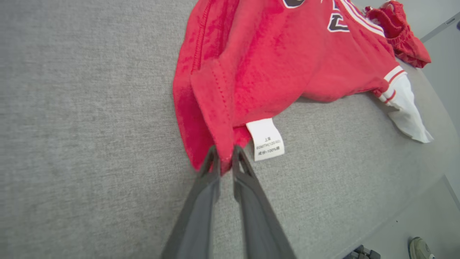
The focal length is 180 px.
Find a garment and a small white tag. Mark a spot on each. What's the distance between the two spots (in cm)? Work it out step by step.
Garment: at (272, 51), depth ≈ 14.6 cm
Small white tag: at (268, 145), depth ≈ 13.1 cm
Gap in the image plane ≈ 7.8 cm
Depth gap = 14.6 - 13.1 = 1.5 cm
Total distance = √(gap in the image plane² + depth gap²) = √(7.8² + 1.5²) = 7.9 cm
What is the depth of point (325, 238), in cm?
13.6
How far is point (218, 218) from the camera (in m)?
0.109
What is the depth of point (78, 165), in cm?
8.7
